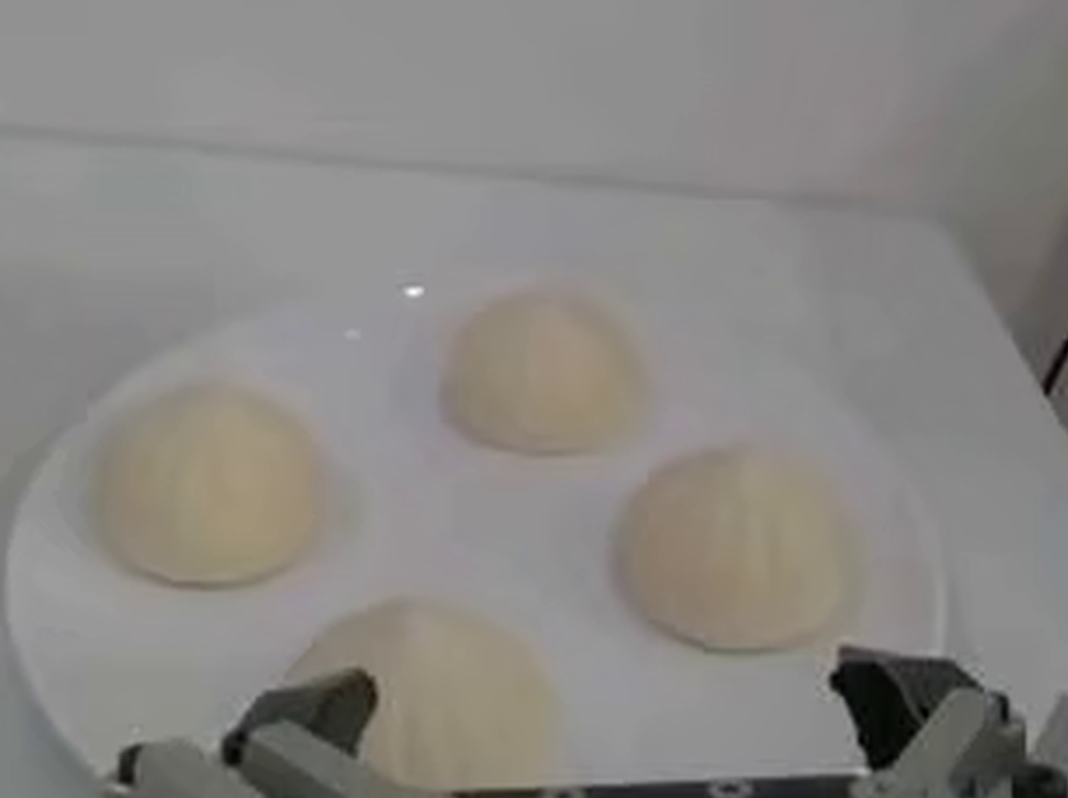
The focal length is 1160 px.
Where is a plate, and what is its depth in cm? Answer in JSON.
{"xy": [470, 526], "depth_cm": 43.0}
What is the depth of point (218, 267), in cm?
59.4
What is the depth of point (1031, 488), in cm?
48.4
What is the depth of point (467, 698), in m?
0.310
